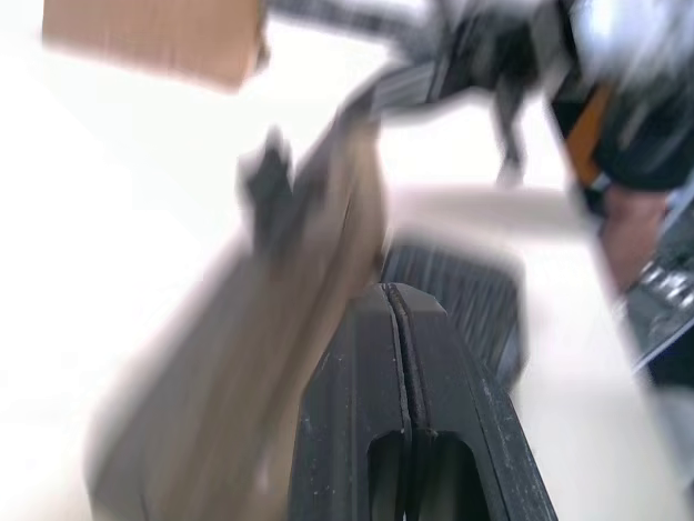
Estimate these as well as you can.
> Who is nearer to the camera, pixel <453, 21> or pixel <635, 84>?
pixel <453, 21>
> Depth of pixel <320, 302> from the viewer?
around 218 millimetres
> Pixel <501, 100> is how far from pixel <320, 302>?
around 142 millimetres
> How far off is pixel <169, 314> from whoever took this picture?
around 219 millimetres
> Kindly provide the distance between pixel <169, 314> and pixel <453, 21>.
around 203 millimetres
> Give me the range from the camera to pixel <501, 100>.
around 231 millimetres
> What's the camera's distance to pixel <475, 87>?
around 228 millimetres
